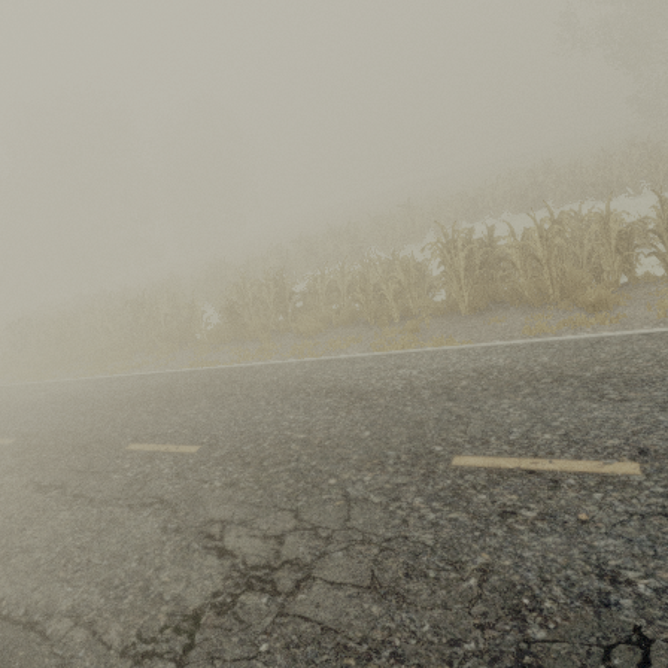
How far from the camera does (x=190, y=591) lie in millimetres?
4923

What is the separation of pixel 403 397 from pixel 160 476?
12.7 feet

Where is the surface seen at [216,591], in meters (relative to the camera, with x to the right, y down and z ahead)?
(-1.16, 2.50, 4.82)

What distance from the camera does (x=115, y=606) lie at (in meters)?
5.02

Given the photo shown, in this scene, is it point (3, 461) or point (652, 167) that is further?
point (652, 167)

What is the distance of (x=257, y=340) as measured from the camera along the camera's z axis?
13894mm

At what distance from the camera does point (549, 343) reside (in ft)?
26.5

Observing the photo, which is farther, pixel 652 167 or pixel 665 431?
pixel 652 167

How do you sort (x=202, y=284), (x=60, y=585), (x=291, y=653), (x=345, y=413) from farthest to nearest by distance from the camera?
1. (x=202, y=284)
2. (x=345, y=413)
3. (x=60, y=585)
4. (x=291, y=653)

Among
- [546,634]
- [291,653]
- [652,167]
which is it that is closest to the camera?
[546,634]

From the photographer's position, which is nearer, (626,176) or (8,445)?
(8,445)

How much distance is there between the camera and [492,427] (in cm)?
610

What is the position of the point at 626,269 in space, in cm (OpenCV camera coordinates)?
(598, -137, 1010)

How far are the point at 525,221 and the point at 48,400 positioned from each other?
2100 cm

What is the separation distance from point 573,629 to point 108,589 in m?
4.50

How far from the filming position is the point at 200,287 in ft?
77.6

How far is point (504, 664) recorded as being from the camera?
11.5 feet

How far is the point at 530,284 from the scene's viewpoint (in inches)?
393

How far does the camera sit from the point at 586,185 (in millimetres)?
21272

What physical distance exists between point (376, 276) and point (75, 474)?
874 cm
